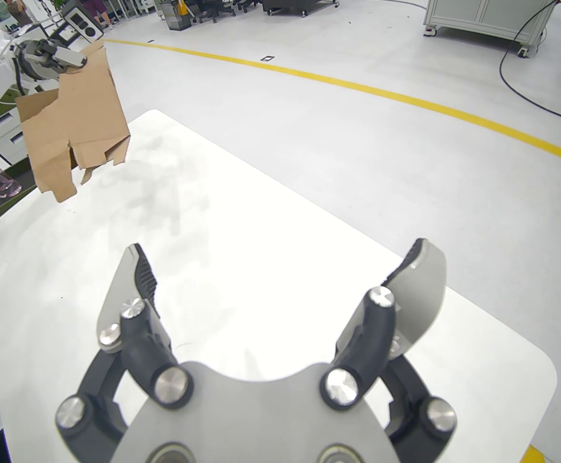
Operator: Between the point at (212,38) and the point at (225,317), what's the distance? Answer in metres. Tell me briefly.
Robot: The 3D distance between the point at (212,38) and the point at (225,317) comes to 3.532m.
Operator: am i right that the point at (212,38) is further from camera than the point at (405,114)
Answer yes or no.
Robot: Yes.
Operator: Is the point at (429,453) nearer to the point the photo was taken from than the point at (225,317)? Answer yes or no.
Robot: Yes.
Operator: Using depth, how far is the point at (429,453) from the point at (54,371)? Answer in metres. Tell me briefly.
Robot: The actual distance between the point at (429,453) and the point at (54,371) is close to 0.485m.
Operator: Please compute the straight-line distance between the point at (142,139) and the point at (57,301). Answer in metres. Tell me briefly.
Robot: The direct distance between the point at (142,139) and the point at (57,301) works out to 0.431m.
